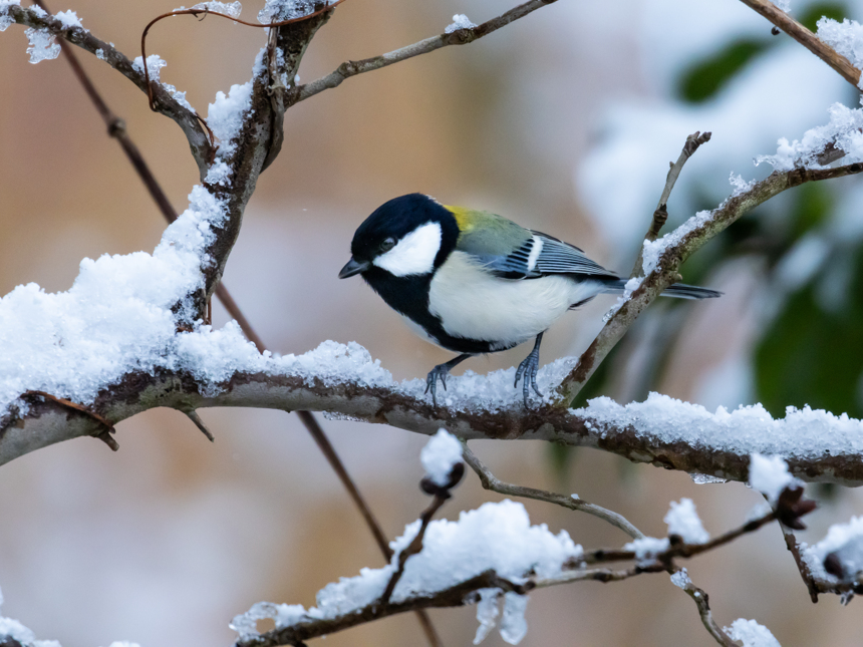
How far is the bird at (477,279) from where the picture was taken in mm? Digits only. 414
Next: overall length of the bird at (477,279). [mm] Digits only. 132
